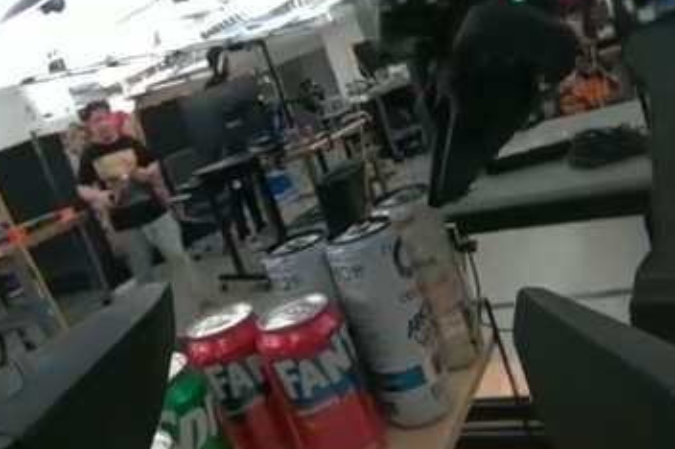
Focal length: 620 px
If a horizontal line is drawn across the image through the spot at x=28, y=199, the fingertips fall below it.
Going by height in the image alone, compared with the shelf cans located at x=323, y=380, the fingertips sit higher.
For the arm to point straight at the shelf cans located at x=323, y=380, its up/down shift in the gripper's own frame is 20.1cm down.
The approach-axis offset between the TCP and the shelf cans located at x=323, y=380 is 25.8cm.
